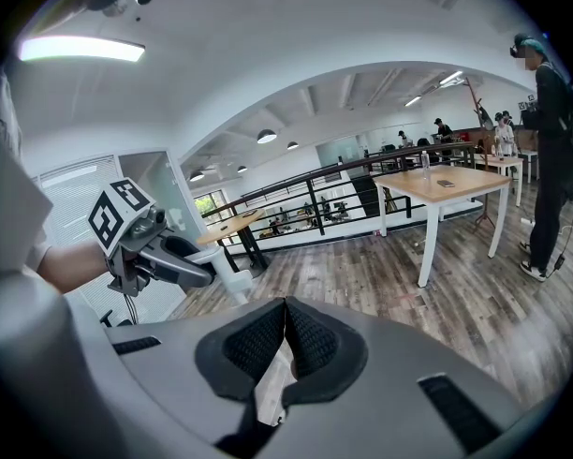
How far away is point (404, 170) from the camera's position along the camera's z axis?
4.555 feet

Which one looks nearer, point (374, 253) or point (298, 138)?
point (374, 253)

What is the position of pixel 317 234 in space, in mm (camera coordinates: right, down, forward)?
(476, 79, 2112)

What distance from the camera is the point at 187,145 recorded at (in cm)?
194.7

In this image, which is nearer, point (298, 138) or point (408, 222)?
point (408, 222)

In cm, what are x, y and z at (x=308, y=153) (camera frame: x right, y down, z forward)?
(110.0, -382.0, 650.1)

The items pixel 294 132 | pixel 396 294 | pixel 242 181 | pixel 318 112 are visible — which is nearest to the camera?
pixel 396 294

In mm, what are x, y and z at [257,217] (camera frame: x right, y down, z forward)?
(-344, -136, 1620)

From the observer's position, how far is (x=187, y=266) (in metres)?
0.162

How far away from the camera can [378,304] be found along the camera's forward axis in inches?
35.75

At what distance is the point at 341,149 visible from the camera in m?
6.479

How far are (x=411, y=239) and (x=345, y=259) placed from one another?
85.1 cm

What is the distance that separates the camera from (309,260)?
1760 mm

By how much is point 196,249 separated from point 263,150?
24.798 ft

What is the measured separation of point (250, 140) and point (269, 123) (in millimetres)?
1099

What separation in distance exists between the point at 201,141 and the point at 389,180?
272.8 cm

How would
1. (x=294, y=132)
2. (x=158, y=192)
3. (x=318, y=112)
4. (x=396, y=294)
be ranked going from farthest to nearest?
(x=294, y=132) > (x=318, y=112) > (x=158, y=192) > (x=396, y=294)

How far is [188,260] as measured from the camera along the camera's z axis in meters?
0.170

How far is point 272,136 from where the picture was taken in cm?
307.1

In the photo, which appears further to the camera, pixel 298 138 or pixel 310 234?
pixel 298 138

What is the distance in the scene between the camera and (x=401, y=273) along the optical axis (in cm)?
106.0

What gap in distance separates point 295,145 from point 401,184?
5.642 m

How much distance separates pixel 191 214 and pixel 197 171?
2706mm
